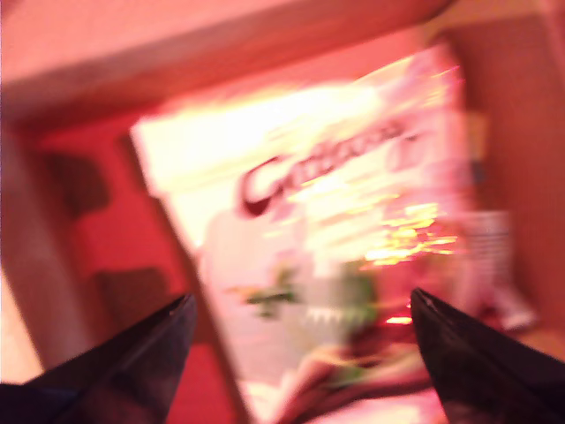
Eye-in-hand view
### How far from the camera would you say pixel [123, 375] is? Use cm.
That's 9 cm.

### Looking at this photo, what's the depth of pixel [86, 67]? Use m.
Depth: 0.12 m.

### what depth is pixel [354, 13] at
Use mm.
Somewhere near 146 mm.

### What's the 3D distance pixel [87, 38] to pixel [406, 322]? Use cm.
That's roughly 15 cm.

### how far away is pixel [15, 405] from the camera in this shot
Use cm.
It's 6 cm away.

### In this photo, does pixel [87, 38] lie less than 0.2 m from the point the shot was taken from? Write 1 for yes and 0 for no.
1

